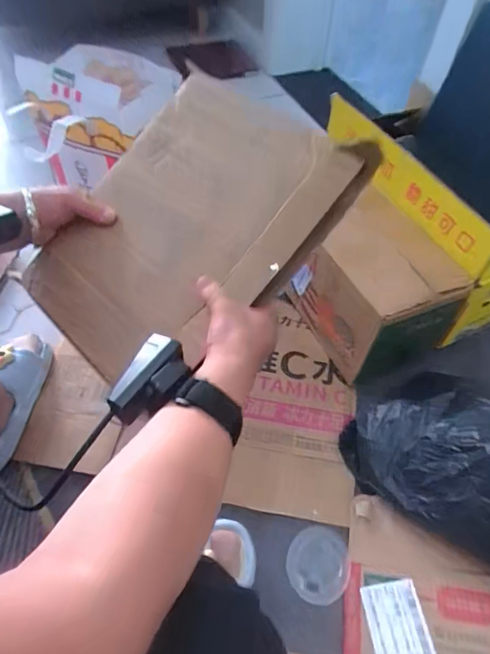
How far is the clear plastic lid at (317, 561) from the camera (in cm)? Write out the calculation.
Opposite edges: (317, 525), (317, 606)
Physical size ~ 11.4 cm
Size in pixels = 606 - 525 = 81 px
Focal length ~ 410 px
Depth = focal length * physical size / size in pixels = 410 * 11.4 / 81 = 57.7 cm
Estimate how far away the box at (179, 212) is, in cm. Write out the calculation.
Opposite edges: (323, 131), (108, 383)
Physical size ~ 35.2 cm
Size in pixels = sqrt((323 - 108)**2 + (383 - 131)**2) = 331 px
Depth = focal length * physical size / size in pixels = 410 * 35.2 / 331 = 43.6 cm
